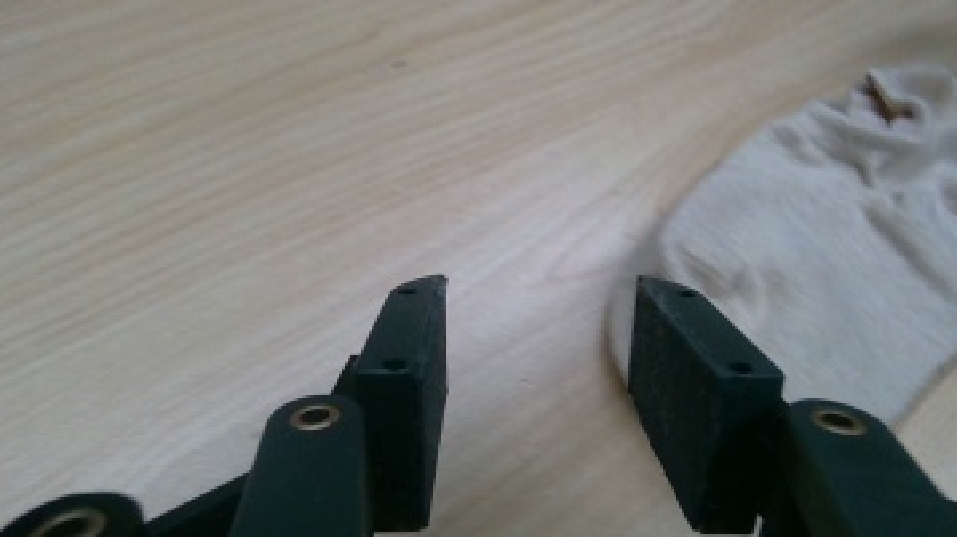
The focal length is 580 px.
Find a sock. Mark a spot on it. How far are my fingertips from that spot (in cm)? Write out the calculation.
Where the fingertips would meet: at (533, 330), depth ≈ 11.4 cm
Sock: at (867, 239), depth ≈ 18.0 cm
Forward = object depth - fingertip depth = 18.0 - 11.4 = 6.6 cm
Right of the fingertips ≈ 11.0 cm
Down from the fingertips ≈ -2.4 cm
Total distance = sqrt(forward^2 + right^2 + down^2) = sqrt(6.6^2 + 11.0^2 + (-2.4)^2) = 13.1 cm
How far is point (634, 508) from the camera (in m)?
0.138
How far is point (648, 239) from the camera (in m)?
0.182
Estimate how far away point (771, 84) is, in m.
0.229
